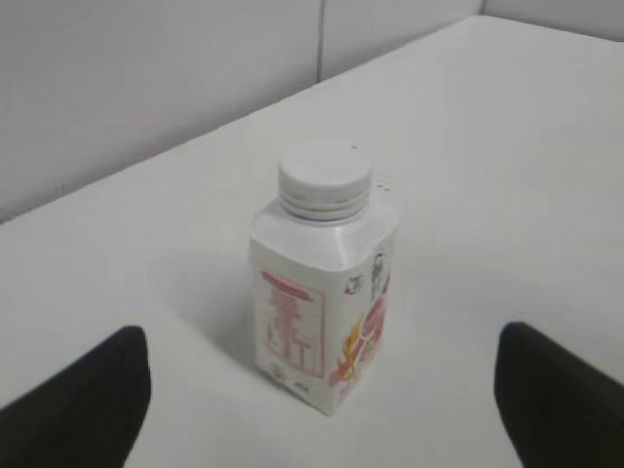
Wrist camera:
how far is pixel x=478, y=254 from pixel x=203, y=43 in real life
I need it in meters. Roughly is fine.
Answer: 0.34
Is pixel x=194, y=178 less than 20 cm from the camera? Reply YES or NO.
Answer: NO
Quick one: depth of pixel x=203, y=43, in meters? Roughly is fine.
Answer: 0.48
